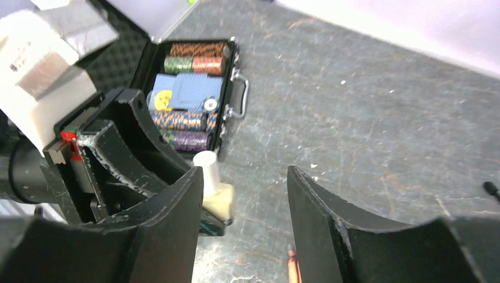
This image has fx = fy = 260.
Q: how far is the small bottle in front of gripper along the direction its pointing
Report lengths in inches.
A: 0.4
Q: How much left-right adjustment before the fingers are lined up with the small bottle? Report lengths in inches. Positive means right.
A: -0.9
